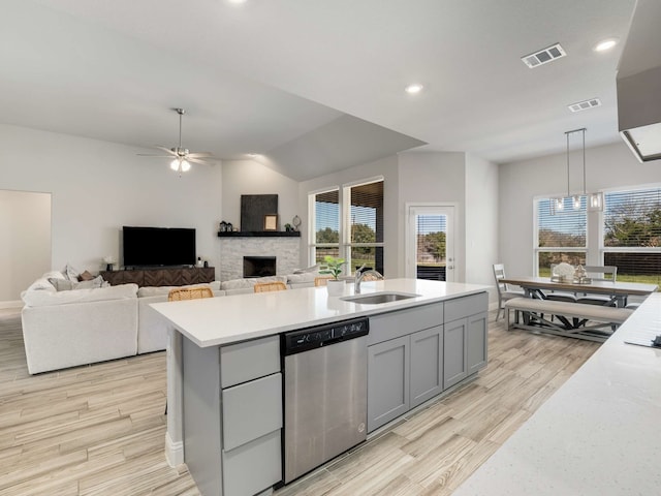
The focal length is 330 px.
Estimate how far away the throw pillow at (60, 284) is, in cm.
413.3
